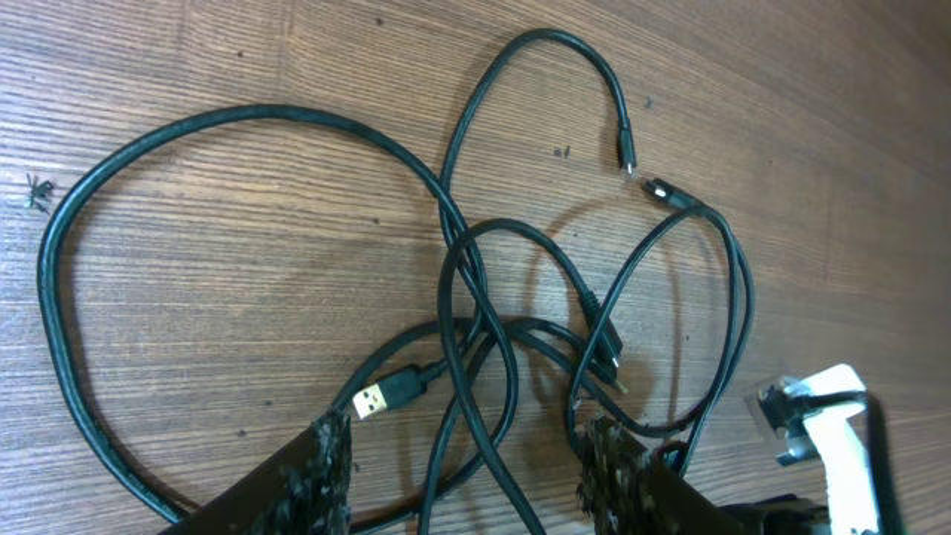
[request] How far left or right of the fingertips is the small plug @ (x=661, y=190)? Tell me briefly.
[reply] 115mm right.
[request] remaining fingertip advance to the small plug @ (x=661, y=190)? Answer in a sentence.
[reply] The small plug @ (x=661, y=190) is 219mm ahead.
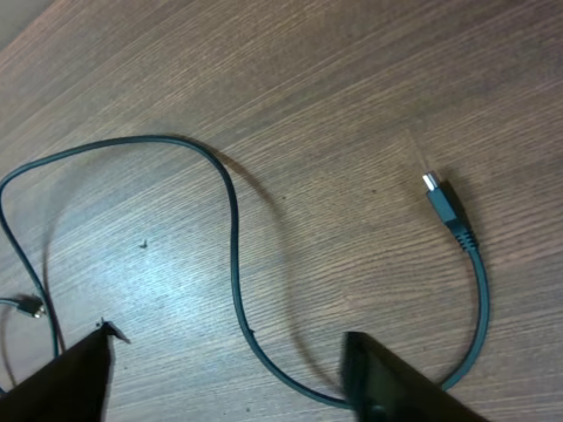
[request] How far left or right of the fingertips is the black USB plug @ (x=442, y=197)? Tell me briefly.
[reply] 122mm right.
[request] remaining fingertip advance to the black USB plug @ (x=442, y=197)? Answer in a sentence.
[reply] The black USB plug @ (x=442, y=197) is 133mm ahead.
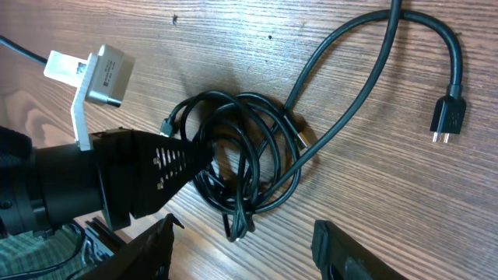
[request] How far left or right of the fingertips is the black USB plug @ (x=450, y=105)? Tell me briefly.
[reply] 117mm right.
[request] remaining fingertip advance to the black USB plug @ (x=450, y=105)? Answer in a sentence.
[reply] The black USB plug @ (x=450, y=105) is 68mm ahead.
